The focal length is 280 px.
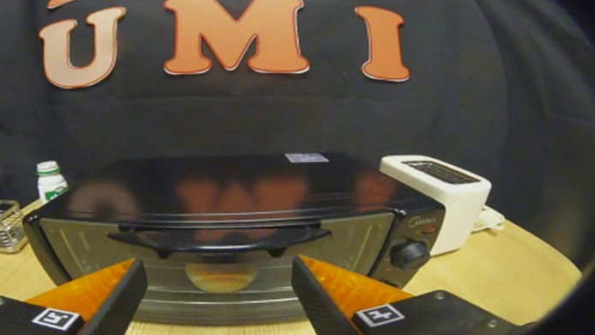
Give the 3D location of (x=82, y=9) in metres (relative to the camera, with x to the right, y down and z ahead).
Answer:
(-0.640, -0.605, 0.536)

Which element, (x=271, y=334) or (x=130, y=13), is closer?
(x=271, y=334)

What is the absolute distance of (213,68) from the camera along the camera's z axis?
69.8 centimetres

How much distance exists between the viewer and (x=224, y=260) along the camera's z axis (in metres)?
0.18

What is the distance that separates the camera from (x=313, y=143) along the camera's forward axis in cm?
79.8

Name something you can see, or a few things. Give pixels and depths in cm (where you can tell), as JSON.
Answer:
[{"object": "white toaster", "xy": [440, 197]}, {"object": "round black knob", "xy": [409, 251], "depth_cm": 20.8}, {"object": "dark curved handle", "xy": [221, 239], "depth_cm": 16.9}, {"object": "white bottle", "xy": [51, 180], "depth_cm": 29.5}]

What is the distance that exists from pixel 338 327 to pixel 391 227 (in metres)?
0.14

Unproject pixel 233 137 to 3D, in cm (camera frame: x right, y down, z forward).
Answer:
(-17.8, -9.8, 75.3)

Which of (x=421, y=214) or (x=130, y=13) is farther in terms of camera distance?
(x=130, y=13)

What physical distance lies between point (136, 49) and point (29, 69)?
0.42 m

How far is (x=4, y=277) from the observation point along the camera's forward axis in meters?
0.20

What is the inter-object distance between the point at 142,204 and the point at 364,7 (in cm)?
89.2

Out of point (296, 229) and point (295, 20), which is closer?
point (296, 229)

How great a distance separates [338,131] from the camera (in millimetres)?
806

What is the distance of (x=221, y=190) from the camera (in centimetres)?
24.8

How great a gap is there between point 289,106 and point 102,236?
0.67 m

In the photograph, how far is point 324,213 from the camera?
0.21 m

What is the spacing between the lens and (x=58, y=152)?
0.62 m
